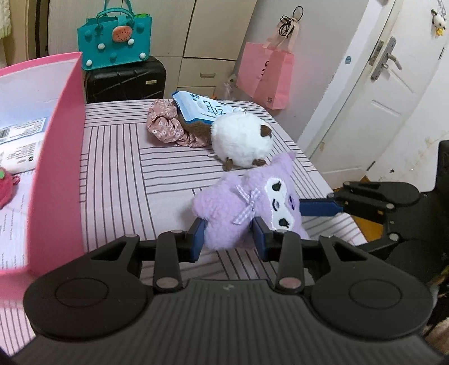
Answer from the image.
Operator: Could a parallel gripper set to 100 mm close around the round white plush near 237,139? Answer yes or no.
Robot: Yes.
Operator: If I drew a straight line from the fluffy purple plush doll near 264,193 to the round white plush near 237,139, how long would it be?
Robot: 105 mm.
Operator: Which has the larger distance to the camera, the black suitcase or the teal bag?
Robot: The black suitcase.
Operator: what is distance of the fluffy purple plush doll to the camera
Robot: 171 mm.
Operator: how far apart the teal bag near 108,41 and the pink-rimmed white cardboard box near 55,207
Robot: 790 mm.
